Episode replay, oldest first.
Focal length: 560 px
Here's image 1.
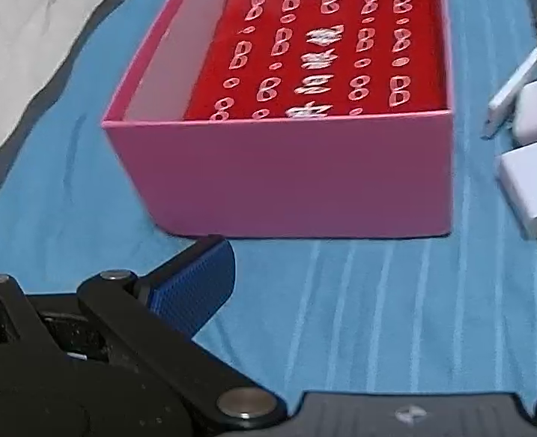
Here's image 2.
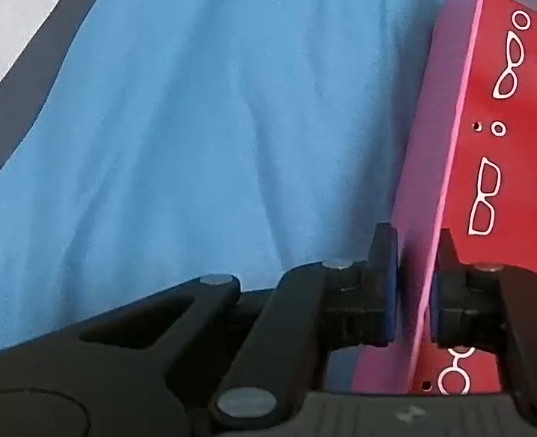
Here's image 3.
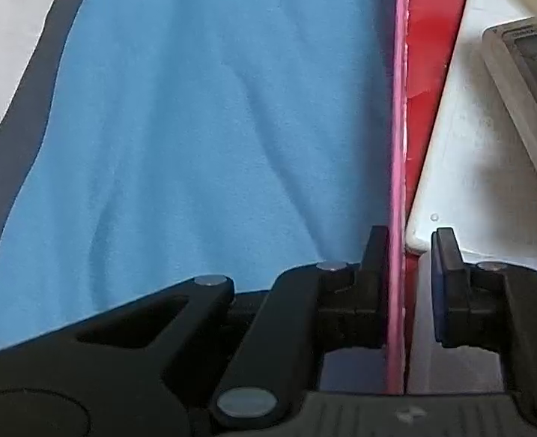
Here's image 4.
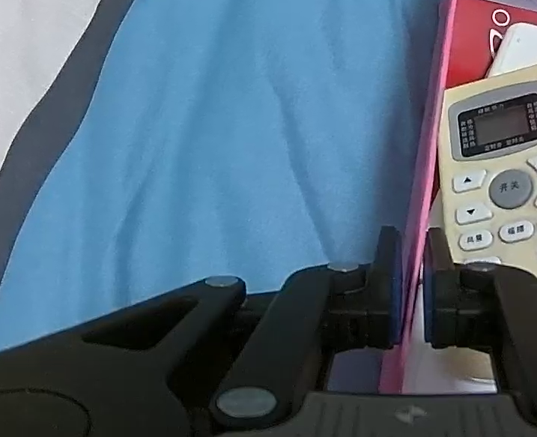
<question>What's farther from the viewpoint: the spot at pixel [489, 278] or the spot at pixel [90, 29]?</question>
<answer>the spot at pixel [90, 29]</answer>
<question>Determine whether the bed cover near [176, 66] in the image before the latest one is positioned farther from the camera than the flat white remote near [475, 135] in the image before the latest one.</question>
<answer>yes</answer>
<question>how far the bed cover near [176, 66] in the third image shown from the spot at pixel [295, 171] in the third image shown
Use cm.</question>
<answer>approximately 8.1 centimetres</answer>
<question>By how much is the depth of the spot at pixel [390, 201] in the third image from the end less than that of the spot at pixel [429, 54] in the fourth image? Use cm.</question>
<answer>3.7 centimetres</answer>
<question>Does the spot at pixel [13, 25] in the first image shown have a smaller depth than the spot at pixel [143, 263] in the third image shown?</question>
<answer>no</answer>
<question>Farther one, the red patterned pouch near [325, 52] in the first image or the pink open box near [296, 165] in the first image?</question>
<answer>the red patterned pouch</answer>
